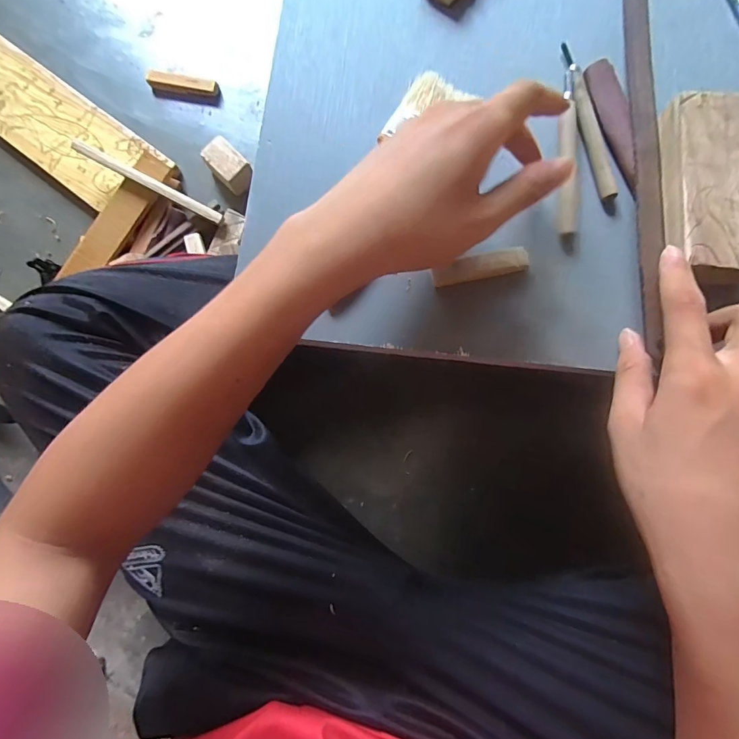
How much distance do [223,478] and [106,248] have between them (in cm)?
37.3

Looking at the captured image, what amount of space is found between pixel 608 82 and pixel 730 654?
0.366m

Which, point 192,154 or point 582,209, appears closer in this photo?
point 582,209

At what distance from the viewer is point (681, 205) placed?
0.281 m

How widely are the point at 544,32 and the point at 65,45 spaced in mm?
698

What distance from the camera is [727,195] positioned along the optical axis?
0.278 meters

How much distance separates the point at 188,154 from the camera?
0.611m

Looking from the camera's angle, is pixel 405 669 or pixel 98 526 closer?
pixel 98 526

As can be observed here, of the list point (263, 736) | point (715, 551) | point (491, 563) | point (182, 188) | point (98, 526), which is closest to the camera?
point (715, 551)

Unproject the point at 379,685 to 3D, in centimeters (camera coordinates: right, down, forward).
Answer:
(0.7, 23.7, 32.7)

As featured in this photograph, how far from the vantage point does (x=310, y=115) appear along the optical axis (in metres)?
0.337

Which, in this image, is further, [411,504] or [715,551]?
[411,504]

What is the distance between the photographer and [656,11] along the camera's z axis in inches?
13.57

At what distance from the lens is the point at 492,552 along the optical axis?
0.476 meters

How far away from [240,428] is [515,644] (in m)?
0.288

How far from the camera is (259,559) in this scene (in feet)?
1.198

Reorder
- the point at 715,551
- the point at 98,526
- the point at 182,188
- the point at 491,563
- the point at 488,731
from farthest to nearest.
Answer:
the point at 182,188
the point at 491,563
the point at 488,731
the point at 98,526
the point at 715,551

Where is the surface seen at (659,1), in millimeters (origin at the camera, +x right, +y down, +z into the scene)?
(232, -294, 346)

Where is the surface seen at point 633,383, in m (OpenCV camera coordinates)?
(0.158, 0.008, 0.259)

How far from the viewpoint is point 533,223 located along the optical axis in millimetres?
314

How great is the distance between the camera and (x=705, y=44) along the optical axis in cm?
33.8

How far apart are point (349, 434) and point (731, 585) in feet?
1.267

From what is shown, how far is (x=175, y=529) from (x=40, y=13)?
0.811m
